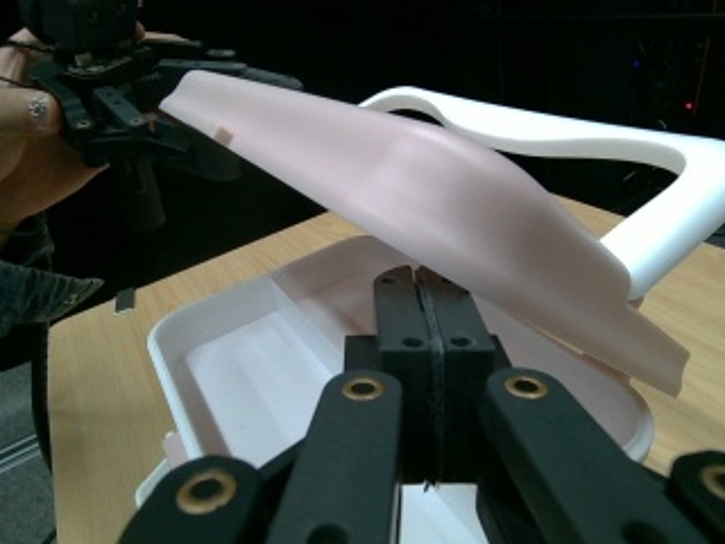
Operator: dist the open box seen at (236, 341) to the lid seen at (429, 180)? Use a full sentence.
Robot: The distance of the open box seen at (236, 341) from the lid seen at (429, 180) is about 23.7 cm.
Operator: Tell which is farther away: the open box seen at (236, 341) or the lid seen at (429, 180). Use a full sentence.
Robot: Given the open box seen at (236, 341) and the lid seen at (429, 180), the farther one from the lens is the open box.
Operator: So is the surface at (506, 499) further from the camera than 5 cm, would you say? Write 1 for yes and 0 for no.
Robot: 1
